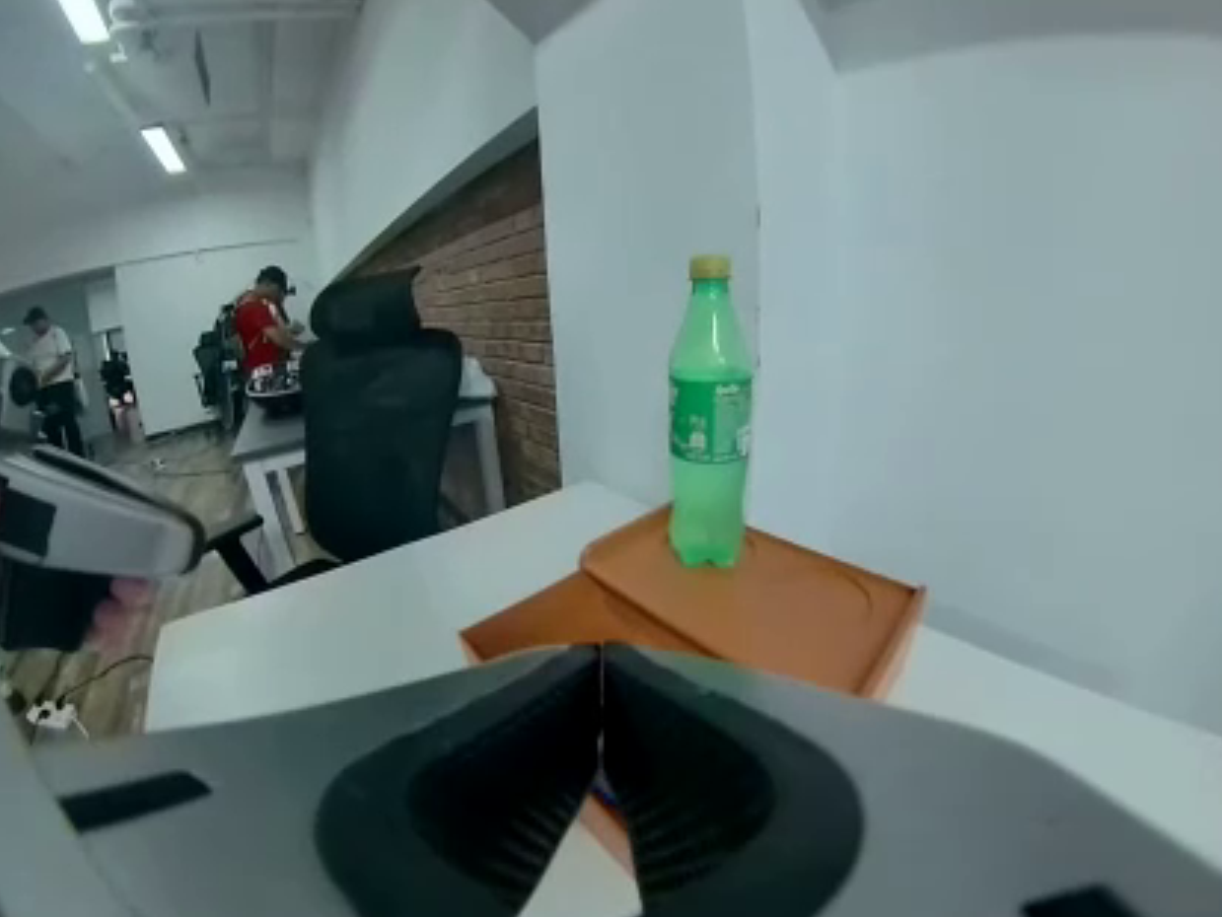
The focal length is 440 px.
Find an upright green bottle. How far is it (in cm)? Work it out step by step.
Pixel: (711, 418)
Edges: (670, 411), (750, 411)
Size in pixels = 750 - 670 = 80 px
Actual size ≈ 5.6 cm
Distance = focal length · actual size / size in pixels = 440 · 5.6 / 80 = 30.8 cm
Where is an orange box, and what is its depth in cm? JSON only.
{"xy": [800, 604], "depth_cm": 29.5}
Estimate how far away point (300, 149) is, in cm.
380.2
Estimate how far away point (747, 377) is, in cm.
30.2
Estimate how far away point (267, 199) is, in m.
3.93
